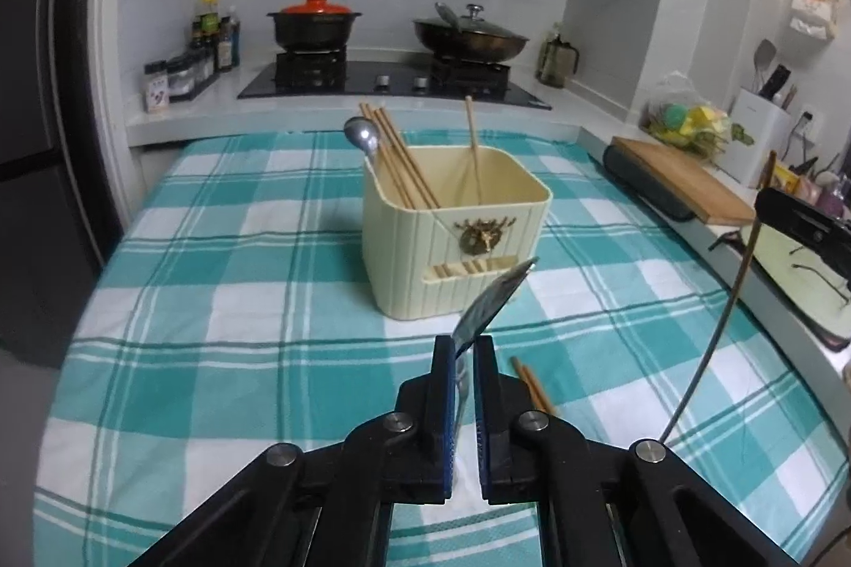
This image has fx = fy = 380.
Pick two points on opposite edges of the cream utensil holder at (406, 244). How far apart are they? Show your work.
True span: about 17.6 cm
Edge pixels: (457, 146), (457, 311)
Span in the image = 311 - 146 = 165 px
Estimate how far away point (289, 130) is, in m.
0.649
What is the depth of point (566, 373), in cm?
33.1
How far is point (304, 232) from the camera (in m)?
0.435
